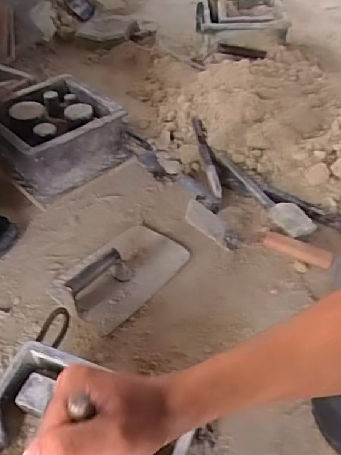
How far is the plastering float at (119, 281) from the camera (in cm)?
78.2
